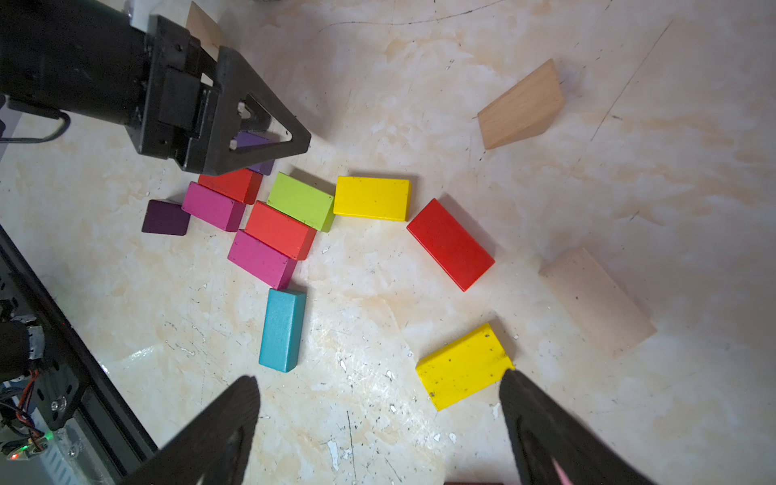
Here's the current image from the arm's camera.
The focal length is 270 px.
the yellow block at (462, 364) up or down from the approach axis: down
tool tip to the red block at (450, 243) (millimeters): 123
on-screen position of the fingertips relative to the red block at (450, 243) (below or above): below
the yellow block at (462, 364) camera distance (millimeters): 189
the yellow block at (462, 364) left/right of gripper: right
